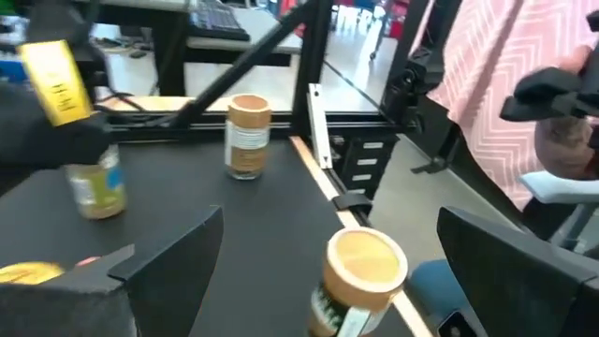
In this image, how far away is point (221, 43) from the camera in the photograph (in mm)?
798

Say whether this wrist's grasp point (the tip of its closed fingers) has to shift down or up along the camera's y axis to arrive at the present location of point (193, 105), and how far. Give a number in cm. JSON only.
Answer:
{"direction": "up", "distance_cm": 12.6}

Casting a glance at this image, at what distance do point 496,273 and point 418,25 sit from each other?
8.207 feet

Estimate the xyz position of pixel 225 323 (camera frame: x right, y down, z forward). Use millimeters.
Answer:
(-70, 137, 273)

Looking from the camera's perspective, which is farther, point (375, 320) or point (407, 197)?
point (407, 197)

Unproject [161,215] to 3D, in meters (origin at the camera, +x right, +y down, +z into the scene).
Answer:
(-0.170, 0.053, 0.365)

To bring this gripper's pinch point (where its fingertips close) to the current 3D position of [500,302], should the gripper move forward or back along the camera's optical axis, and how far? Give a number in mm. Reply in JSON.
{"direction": "back", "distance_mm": 32}

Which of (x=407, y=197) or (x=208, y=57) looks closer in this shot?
(x=208, y=57)

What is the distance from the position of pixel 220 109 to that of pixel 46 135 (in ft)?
1.511

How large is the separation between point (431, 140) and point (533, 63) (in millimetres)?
820

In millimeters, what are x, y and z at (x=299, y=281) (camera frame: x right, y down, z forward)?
(-3, 117, 323)

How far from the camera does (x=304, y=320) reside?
0.288 m

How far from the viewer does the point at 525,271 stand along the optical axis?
69 mm

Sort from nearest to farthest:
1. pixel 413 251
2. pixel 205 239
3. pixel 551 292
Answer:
pixel 551 292 → pixel 205 239 → pixel 413 251

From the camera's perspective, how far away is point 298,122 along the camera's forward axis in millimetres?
570

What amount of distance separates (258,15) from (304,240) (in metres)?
1.019

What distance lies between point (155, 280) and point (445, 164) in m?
2.418

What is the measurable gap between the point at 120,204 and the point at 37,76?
0.263 meters

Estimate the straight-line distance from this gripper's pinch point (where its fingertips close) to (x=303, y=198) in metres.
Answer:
0.329

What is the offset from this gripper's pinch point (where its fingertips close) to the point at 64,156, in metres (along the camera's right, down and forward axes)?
(-0.122, -0.026, 0.032)

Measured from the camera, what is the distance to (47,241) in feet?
1.013

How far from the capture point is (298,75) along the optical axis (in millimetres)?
530

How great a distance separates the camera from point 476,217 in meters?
0.092

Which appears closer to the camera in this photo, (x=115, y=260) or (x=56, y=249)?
(x=115, y=260)

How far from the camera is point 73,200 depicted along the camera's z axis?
14.16 inches

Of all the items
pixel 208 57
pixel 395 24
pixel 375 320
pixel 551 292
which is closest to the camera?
pixel 551 292

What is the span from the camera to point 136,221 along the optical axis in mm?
351
